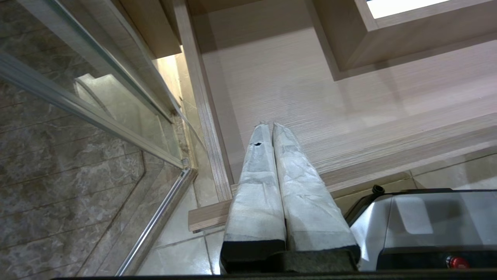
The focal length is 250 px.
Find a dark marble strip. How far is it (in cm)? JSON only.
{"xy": [45, 191], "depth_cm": 62.9}
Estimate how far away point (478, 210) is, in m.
0.417
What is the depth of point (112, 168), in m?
0.645
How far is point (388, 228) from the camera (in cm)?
40.3
